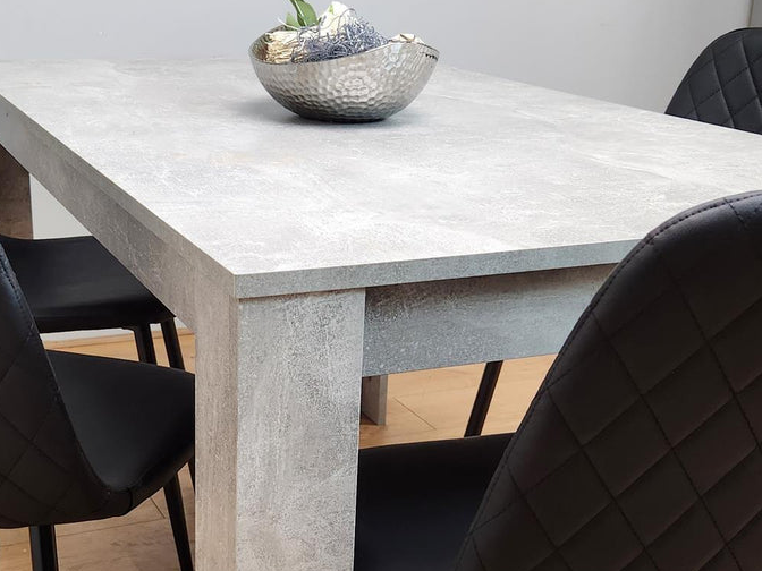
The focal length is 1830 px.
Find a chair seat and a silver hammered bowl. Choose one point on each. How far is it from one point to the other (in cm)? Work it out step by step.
Chair seat: pixel (416, 523), depth ≈ 180.3 cm
Silver hammered bowl: pixel (348, 81), depth ≈ 221.4 cm
Difference in the image plane ≈ 50.1 cm
Depth difference = 221.4 - 180.3 = 41.1 cm
Total distance = √(difference in the image plane² + depth difference²) = √(50.1² + 41.1²) = 64.8 cm
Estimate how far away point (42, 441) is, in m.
1.709
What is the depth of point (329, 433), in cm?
158.6
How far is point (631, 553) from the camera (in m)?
1.493
